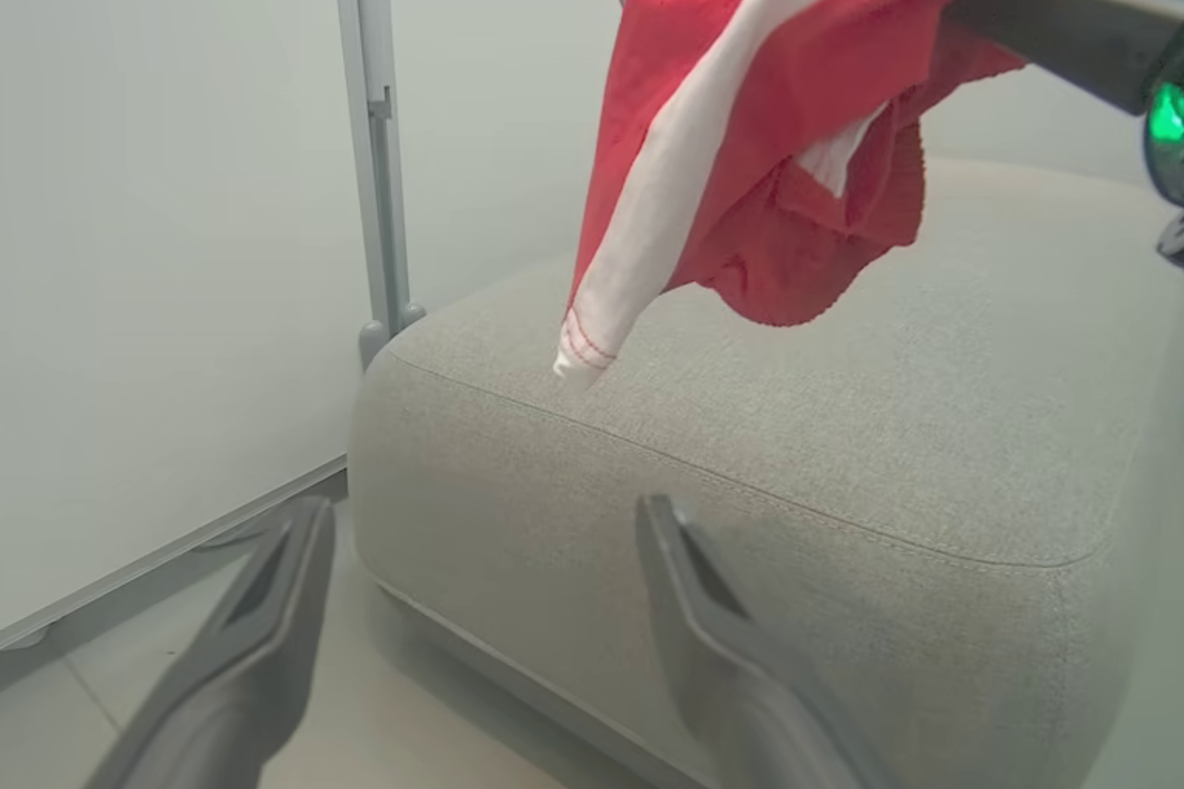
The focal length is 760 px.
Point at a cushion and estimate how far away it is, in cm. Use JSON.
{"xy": [867, 418], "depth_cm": 42.9}
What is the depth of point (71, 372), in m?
0.67
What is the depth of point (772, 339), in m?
0.51
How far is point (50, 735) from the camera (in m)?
0.66
